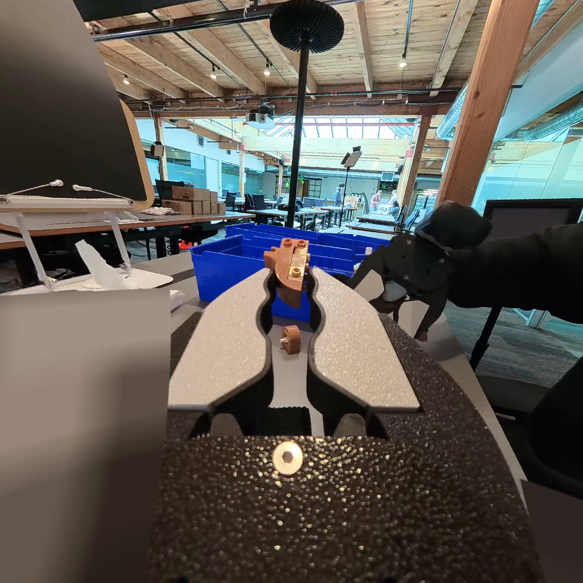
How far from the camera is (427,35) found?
3.614 metres

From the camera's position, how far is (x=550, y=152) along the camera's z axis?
3147mm

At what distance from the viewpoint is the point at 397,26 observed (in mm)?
3483

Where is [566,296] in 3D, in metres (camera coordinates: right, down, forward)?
(0.382, 0.007, 0.339)

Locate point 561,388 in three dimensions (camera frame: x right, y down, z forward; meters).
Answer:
(0.322, 0.116, 0.292)

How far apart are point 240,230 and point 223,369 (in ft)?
2.617

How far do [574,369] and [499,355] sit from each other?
2.030 metres

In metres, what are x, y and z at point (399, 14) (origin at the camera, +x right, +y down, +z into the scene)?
(1.444, -3.701, 3.263)

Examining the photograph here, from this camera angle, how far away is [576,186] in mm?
2609

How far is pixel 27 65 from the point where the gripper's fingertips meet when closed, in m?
0.625

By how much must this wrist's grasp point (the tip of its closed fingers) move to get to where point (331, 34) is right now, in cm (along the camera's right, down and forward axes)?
(21.9, -139.6, 119.7)

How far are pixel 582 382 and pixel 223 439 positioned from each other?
0.400m

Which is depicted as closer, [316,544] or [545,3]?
[316,544]

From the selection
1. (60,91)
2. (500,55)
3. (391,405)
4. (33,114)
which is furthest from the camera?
(500,55)

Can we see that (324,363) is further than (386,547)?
Yes

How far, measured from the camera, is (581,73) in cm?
259.4

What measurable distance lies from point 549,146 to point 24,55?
5062mm

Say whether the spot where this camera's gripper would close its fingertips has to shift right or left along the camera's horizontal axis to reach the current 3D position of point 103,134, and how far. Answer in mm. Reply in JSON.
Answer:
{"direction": "left", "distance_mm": 379}

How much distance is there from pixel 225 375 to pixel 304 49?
190.8 cm

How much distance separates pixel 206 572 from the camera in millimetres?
36

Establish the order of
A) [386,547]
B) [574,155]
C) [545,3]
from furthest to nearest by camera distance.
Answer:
[574,155], [545,3], [386,547]

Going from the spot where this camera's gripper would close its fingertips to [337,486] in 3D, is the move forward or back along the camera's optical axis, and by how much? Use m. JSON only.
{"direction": "back", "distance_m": 0.098}

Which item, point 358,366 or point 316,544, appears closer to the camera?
point 316,544

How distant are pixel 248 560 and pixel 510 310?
3.737 meters

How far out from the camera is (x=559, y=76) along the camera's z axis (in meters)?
2.961

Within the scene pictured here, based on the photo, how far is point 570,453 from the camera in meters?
0.247

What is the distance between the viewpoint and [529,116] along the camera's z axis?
3.449 metres
